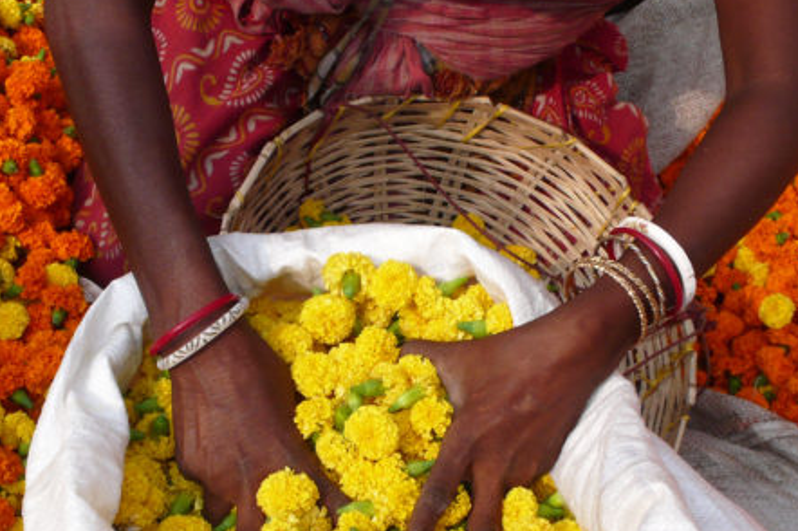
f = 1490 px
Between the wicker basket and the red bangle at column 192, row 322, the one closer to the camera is the red bangle.
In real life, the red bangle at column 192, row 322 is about 6.1 cm long.
